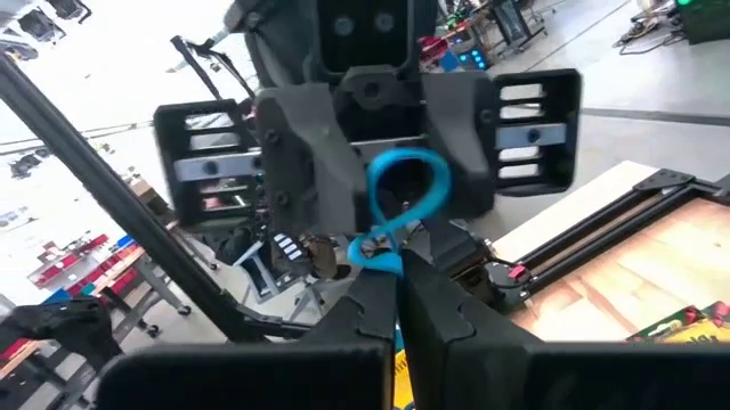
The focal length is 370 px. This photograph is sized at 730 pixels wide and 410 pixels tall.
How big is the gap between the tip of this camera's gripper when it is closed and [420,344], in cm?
3.4

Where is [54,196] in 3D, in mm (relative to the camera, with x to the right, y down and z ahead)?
(-3648, -73, 4336)

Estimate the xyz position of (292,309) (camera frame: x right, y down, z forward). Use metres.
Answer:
(-0.535, 0.805, 2.797)

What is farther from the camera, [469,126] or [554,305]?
[554,305]

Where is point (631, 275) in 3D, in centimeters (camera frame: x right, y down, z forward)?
(38.9, 10.5, 53.3)

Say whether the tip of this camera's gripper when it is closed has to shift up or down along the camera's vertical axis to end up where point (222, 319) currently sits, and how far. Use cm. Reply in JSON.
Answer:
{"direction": "down", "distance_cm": 16.6}

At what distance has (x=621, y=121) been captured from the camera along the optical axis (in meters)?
2.583

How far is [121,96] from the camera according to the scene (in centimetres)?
429.3

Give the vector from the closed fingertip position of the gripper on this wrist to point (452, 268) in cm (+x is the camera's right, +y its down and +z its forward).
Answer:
(13.0, 8.5, 47.7)

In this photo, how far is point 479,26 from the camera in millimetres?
5346

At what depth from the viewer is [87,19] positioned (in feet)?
12.751

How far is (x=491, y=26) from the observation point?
5.460m

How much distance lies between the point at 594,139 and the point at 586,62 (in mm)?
1584

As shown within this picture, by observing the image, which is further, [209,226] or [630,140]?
[630,140]

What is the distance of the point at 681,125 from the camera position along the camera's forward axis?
84.80 inches

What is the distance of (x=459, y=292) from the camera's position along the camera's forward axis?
77 millimetres

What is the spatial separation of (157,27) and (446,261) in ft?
15.503

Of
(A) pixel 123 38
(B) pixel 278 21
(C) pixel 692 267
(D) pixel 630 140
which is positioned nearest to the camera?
(B) pixel 278 21

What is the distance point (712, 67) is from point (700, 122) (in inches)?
28.14

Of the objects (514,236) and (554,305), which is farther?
(514,236)

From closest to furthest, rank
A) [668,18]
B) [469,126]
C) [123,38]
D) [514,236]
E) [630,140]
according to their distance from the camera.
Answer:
[469,126] → [514,236] → [630,140] → [668,18] → [123,38]

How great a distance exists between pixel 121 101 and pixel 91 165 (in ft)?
15.346

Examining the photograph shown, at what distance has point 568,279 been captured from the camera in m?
0.593

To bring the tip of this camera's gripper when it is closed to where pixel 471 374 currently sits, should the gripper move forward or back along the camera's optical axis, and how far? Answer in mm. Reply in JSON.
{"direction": "back", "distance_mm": 56}

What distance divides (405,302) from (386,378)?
0.180 ft

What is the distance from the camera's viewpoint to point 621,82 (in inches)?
120.15

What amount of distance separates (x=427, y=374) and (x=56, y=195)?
18.463 feet
